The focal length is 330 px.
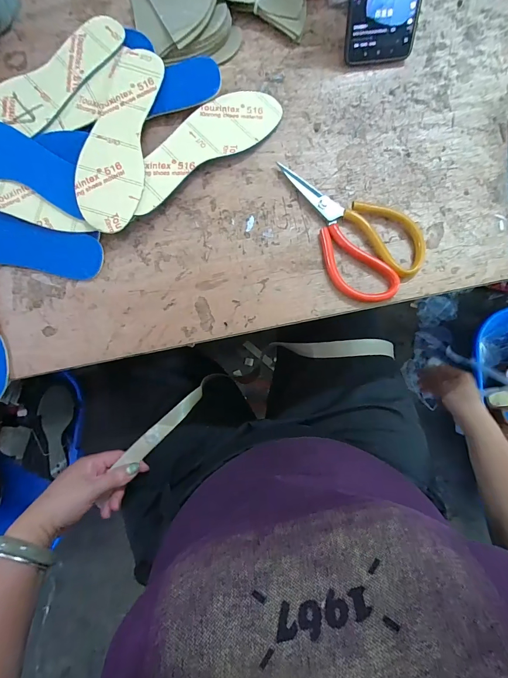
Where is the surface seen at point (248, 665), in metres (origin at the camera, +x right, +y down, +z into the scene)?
(-0.003, 0.161, 0.163)

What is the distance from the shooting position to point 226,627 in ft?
0.57

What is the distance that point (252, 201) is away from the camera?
0.38 m

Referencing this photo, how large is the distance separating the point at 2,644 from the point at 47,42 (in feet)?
2.20

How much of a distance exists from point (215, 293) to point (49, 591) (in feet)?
3.89

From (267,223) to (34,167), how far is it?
264mm

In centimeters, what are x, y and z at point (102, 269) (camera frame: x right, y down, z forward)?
(-17.3, -8.0, 37.8)

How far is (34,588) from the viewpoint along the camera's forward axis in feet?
1.15

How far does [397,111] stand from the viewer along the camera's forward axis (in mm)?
391

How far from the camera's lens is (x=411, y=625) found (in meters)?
0.17

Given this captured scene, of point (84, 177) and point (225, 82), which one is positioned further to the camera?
point (225, 82)

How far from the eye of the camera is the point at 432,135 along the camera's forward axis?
386 mm

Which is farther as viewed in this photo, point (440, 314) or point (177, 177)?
point (440, 314)

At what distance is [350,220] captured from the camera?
0.37m

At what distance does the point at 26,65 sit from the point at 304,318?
0.46 m

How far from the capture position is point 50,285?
0.38 meters

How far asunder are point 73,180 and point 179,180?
0.376ft

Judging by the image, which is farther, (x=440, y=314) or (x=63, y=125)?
(x=440, y=314)

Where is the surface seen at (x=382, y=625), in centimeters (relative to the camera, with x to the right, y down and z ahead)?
(6.6, 14.7, 17.0)

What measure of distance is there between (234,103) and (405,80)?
0.21 meters

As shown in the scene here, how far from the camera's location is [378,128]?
1.280ft
